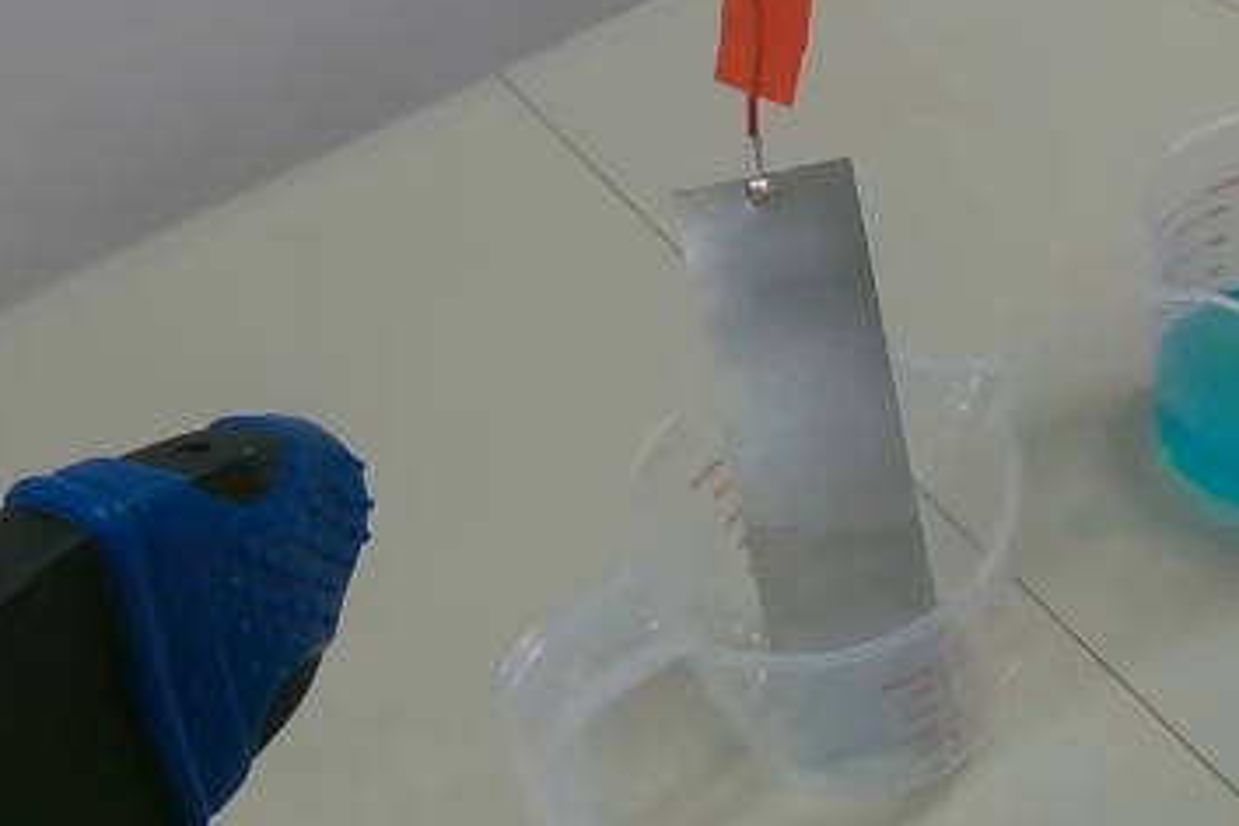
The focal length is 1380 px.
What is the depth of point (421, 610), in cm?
42.8
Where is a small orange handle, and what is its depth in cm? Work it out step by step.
Position in the image: (764, 22)
Edge pixels: (722, 21), (809, 28)
Apparent span = √((809 − 722)² + (28 − 21)²) = 87 px
Actual span ≈ 2.0 cm
Depth = focal length × actual span / apparent span = 1380 × 2.0 / 87 = 31.7 cm
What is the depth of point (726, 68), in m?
0.32
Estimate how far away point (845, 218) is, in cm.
33.4
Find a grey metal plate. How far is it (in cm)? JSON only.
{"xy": [806, 449], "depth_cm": 34.7}
